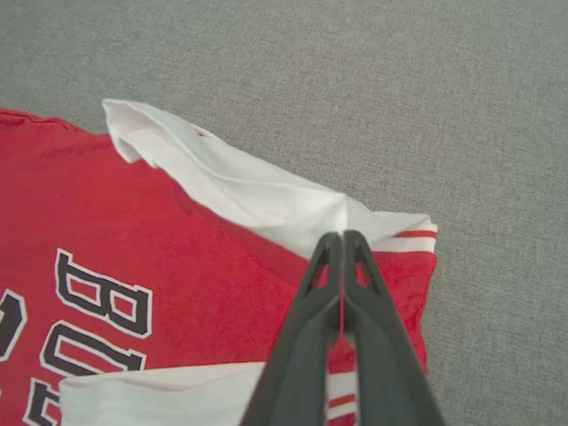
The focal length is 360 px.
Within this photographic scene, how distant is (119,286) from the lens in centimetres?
20.7

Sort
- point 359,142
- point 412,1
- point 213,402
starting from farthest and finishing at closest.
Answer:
point 412,1 > point 359,142 > point 213,402

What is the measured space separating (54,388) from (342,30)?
28.2 centimetres

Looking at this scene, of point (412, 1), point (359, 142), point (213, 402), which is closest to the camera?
point (213, 402)

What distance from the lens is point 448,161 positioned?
0.680ft

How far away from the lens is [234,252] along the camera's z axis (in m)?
0.202

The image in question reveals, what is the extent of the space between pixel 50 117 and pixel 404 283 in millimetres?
250

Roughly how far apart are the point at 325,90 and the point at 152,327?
0.576ft

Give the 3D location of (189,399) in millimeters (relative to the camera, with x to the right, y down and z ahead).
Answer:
(-48, 94, 184)

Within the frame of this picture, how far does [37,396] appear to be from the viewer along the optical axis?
0.668ft

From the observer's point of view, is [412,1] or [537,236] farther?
[412,1]

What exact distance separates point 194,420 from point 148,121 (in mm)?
146

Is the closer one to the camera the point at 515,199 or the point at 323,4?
the point at 515,199

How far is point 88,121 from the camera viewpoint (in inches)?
9.69

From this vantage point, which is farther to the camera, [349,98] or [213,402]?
[349,98]

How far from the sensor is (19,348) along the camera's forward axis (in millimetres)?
209

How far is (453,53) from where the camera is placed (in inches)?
9.19

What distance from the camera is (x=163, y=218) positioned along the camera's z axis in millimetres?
210

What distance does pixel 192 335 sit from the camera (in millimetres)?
195

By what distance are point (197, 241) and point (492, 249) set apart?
167 millimetres

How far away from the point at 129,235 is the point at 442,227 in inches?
7.02

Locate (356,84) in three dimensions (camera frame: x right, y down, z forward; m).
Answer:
(0.047, -0.085, 0.231)

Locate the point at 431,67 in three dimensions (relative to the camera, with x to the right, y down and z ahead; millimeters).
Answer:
(100, -99, 231)
